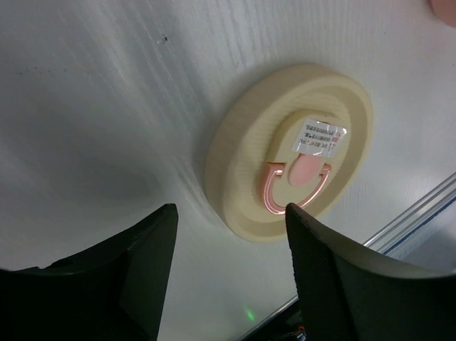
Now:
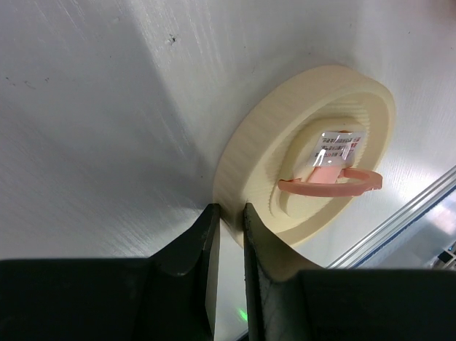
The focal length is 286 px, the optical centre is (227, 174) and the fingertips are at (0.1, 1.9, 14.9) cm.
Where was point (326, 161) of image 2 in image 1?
[310, 149]
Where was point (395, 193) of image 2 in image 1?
[398, 192]
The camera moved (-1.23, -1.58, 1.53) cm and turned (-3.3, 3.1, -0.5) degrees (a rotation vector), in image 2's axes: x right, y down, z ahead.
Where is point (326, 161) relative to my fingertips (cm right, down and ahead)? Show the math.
In image 1: (310, 149)
Lens distortion: small
Corrected for the turn = (310, 149) rotated by (3.3, -3.1, 0.5) degrees = (294, 133)
Disparity in x = 294 − 326 = -32 px
Pixels from centre = 294 − 227 = 67 px
Depth = (focal length × move right − pixels from centre × move ahead) / disparity = (286 × (-1.23) − 67 × 1.53) / (-32) = (-351.78 − 102.51) / (-32) = -454.29 / (-32) = 14.2 cm
Right of the camera = (x − centre x) × depth / focal length = (326 − 227) × 14.2 / 286 = 4.9 cm
Down from the camera = (y − centre y) × depth / focal length = (161 − 174) × 14.2 / 286 = -0.6 cm
Offset = (right, down, depth) − fingertips = (4.9, -0.6, 14.2) − (0.1, 1.9, 14.9) = (4.8, -2.5, -0.7) cm
Between the fingers? no
